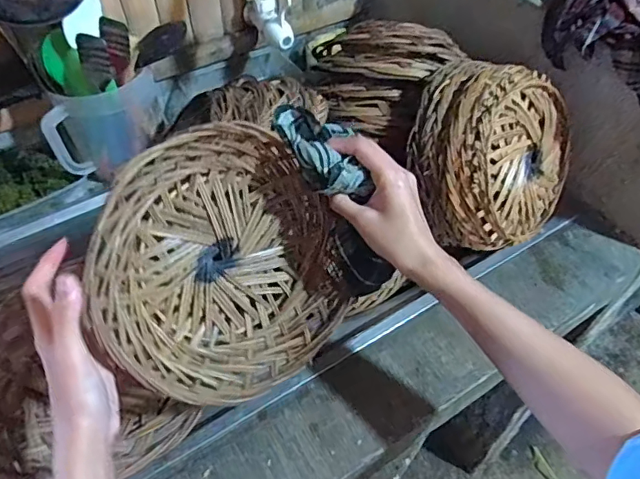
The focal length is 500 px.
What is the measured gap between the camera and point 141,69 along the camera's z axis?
0.631 meters

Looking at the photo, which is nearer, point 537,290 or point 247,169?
point 247,169

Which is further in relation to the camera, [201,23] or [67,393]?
[201,23]

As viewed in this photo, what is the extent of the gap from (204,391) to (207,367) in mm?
21

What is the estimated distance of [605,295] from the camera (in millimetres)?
606

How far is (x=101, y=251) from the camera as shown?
36.3cm

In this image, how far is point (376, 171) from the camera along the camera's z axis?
1.304ft

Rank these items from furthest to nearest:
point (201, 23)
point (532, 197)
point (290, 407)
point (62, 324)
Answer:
point (201, 23) > point (532, 197) > point (290, 407) > point (62, 324)

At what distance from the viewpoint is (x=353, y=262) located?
0.440m

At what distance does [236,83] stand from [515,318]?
16.35 inches

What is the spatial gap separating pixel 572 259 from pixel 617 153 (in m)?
0.136

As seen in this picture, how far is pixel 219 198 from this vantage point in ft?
1.424

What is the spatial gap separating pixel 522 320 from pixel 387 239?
12.0 centimetres

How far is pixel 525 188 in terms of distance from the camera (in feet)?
1.901

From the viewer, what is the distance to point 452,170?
537mm

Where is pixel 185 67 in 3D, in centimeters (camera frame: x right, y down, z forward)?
(-20.2, -25.8, 77.2)

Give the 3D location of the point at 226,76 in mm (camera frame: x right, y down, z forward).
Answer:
(-149, -259, 816)

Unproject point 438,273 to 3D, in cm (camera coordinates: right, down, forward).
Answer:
(9.3, 2.7, 39.4)

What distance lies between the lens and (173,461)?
0.474 meters

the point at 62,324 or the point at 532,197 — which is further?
the point at 532,197

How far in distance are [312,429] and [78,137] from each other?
476 millimetres

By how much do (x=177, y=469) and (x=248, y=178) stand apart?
283 mm

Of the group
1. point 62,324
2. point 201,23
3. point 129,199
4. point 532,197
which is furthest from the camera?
point 201,23
